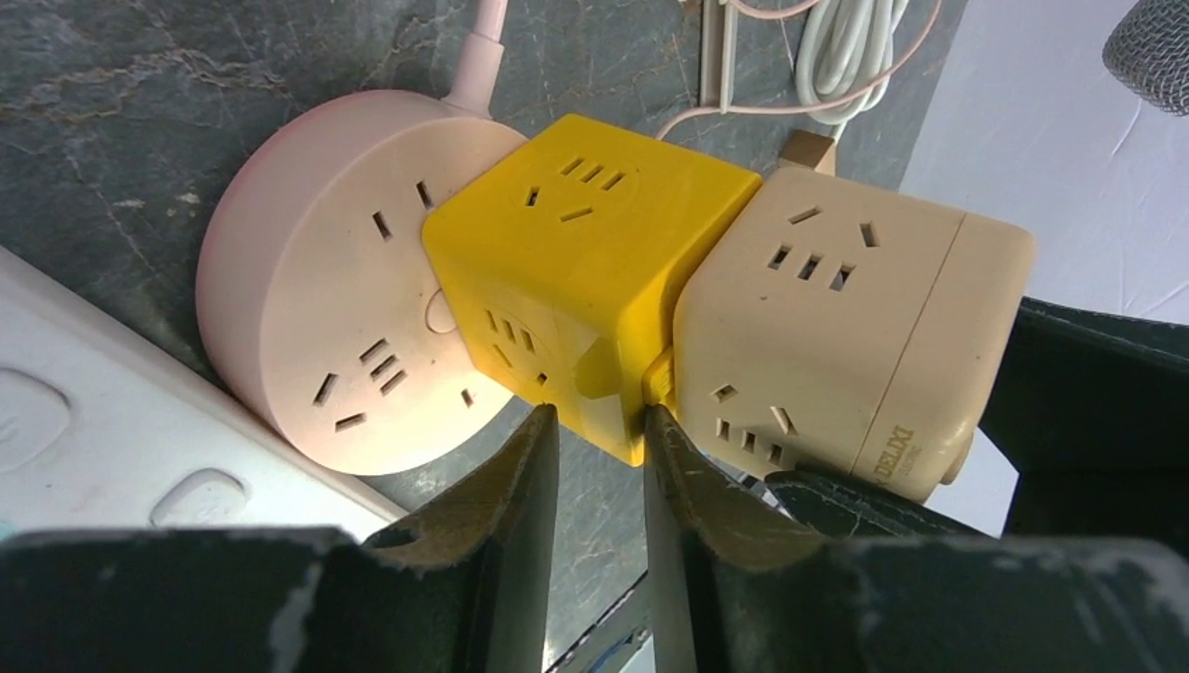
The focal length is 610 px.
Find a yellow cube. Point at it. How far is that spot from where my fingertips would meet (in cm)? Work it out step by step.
Where the fingertips would meet: at (596, 414), depth: about 14.9 cm
Yellow cube: at (571, 241), depth: about 13.1 cm
Ahead = object depth - fingertip depth = 13.1 - 14.9 = -1.8 cm
Right of the fingertips: about -0.5 cm
Down from the fingertips: about -4.0 cm
Total distance = sqrt(ahead^2 + right^2 + down^2) = sqrt((-1.8)^2 + (-0.5)^2 + (-4.0)^2) = 4.4 cm
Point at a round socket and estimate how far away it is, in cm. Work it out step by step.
Position in the image: (333, 342)
Opposite edges: (346, 471), (366, 93)
Size in the image = sqrt((366 - 346)^2 + (471 - 93)^2) = 379 px
Real size: about 9.3 cm
Distance = focal length * real size / size in the image = 610 * 9.3 / 379 = 15.0 cm
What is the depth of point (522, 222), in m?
0.137
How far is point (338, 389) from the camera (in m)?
0.143
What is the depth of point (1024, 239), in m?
0.120
